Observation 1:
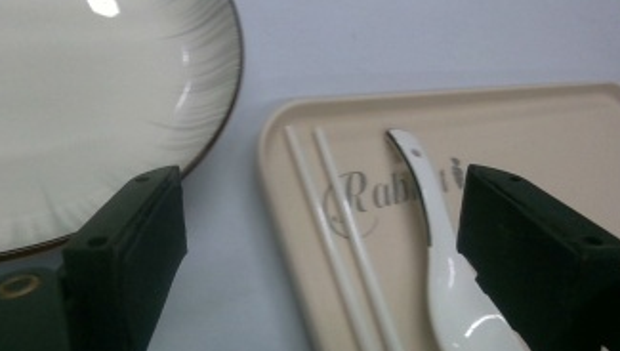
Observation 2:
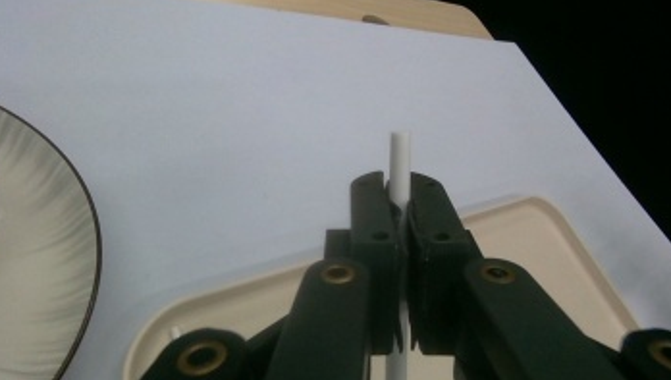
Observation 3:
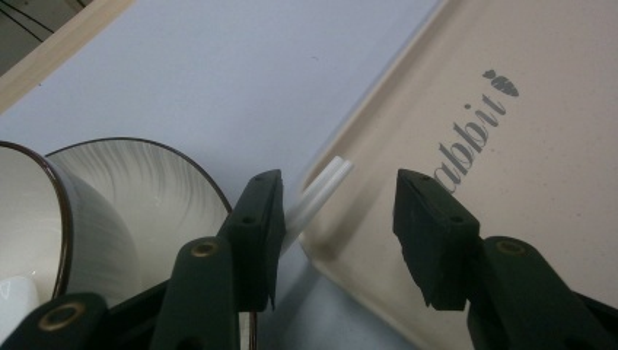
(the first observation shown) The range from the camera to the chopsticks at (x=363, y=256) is 186 mm.
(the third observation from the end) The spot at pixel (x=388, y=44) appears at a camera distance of 267 mm.
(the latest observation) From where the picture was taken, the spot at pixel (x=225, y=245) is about 69 mm away.
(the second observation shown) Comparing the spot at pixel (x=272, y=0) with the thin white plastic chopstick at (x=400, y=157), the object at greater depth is the spot at pixel (x=272, y=0).
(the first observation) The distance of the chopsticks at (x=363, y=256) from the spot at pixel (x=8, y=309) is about 147 mm.
